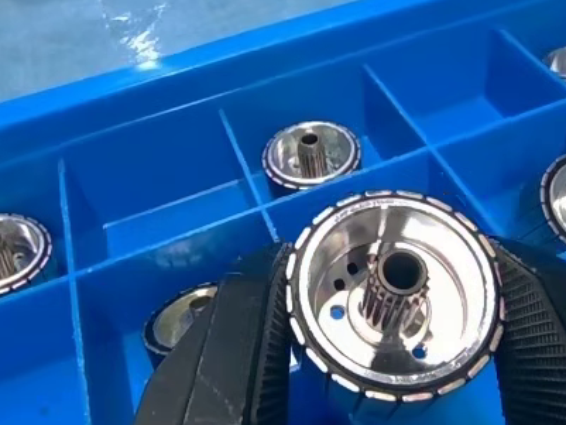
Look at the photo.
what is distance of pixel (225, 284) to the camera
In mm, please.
84 mm.

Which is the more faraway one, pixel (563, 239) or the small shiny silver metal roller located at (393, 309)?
Pixel (563, 239).

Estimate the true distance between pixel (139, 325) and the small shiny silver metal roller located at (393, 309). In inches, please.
4.0 in.

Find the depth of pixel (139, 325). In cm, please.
16.5 cm.

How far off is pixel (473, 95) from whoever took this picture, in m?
0.215 m.

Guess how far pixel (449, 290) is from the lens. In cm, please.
8.9 cm.

